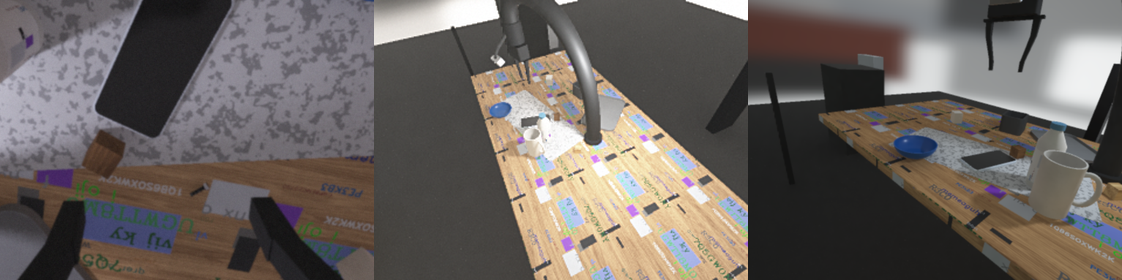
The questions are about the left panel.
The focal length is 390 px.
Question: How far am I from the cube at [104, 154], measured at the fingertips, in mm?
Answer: Around 246 millimetres

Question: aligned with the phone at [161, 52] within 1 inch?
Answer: Yes

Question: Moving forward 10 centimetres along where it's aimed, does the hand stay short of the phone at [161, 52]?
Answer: Yes

